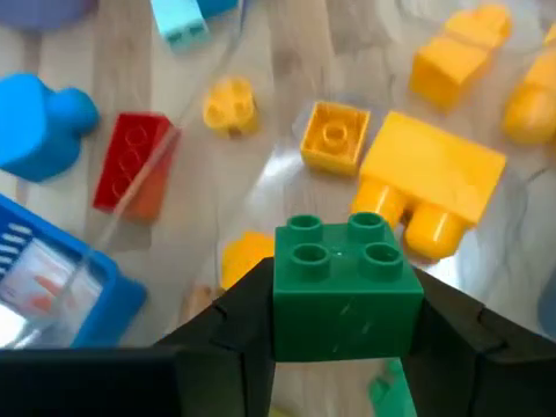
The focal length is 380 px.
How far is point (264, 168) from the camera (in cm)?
24.0
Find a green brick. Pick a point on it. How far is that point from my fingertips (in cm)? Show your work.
Where the fingertips would meet: pixel (338, 275), depth: about 10.9 cm
Green brick: pixel (343, 284), depth: about 7.9 cm
Forward = object depth - fingertip depth = 7.9 - 10.9 = -3.0 cm
Right of the fingertips: about -0.2 cm
Down from the fingertips: about -0.3 cm
Total distance = sqrt(forward^2 + right^2 + down^2) = sqrt((-3.0)^2 + (-0.2)^2 + (-0.3)^2) = 3.0 cm
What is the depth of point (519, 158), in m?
0.219
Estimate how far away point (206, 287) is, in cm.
19.5
